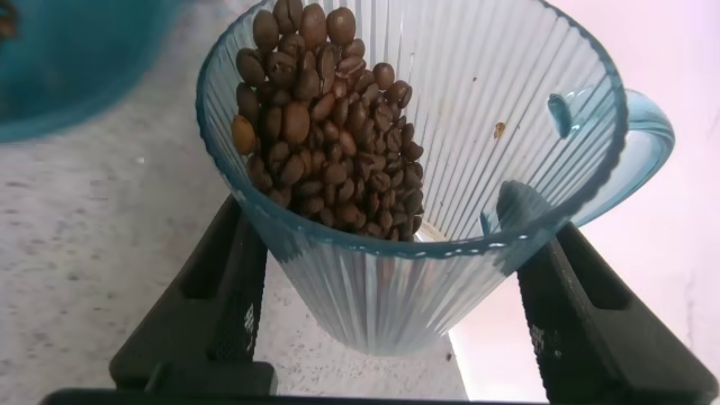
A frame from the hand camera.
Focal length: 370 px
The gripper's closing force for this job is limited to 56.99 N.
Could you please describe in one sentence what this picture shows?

A gripper holds a clear, ribbed, bluish cup with a handle, tilted so that the coffee beans inside rest against one side, above a speckled surface.

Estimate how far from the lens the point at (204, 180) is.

Depth: 22.9 cm.

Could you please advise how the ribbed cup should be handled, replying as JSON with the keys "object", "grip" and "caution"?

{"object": "ribbed cup", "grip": "hold it firmly but gently by its sides", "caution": "tilt it slowly so the contents do not spill by accident"}

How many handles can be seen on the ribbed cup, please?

There is one handle on the ribbed cup.

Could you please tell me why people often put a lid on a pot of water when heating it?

A lid keeps heat in, so the water boils sooner.

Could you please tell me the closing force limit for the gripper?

56.99 N

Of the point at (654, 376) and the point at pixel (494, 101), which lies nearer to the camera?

The point at (654, 376) is closer to the camera.

